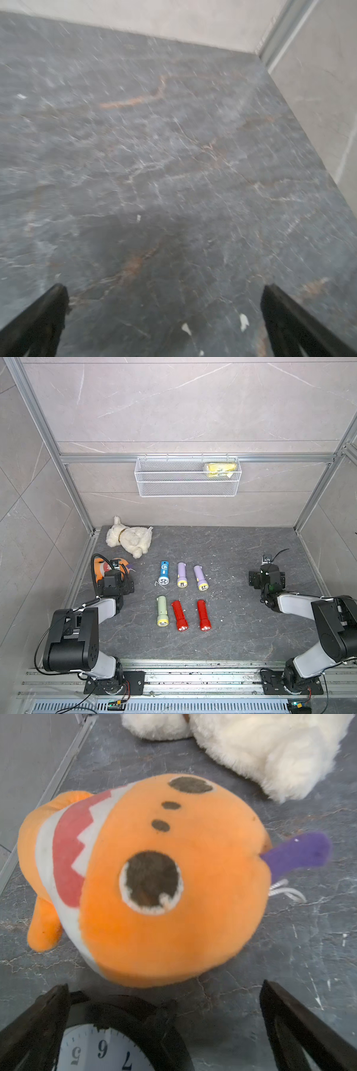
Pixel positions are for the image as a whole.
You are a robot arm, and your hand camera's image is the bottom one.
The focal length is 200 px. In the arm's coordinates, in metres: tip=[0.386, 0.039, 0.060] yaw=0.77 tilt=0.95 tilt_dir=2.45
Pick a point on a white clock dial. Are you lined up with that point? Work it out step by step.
White clock dial: at (102, 1051)
Spot straight below the gripper: (175, 996)
Error right in the picture: about -0.035 m
Error up in the picture: about -0.023 m
Picture right, in the arm's axes = (cos(yaw), sin(yaw)) = (cos(0.77), sin(0.77)) = (0.718, 0.696)
Picture up, in the arm's axes = (-sin(yaw), cos(yaw)) = (-0.696, 0.718)
Move = error right * picture right + error up * picture up = -0.035 * (0.718, 0.696) + (-0.023) * (-0.696, 0.718) = (-0.009, -0.041) m
New position = tip + move = (0.386, 0.039) + (-0.009, -0.041) = (0.377, -0.002) m
Length of the move = sqrt((-0.009)^2 + (-0.041)^2) = 0.042 m
Lined up (within 0.02 m)? 0.042 >= 0.02, so no
